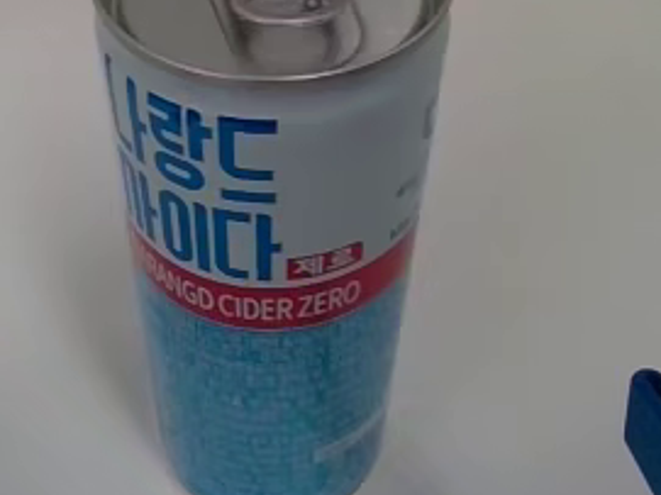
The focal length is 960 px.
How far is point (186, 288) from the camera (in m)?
0.15
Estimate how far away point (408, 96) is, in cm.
13.2
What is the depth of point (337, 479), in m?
0.20
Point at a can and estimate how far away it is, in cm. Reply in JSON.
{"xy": [271, 91], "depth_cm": 12.1}
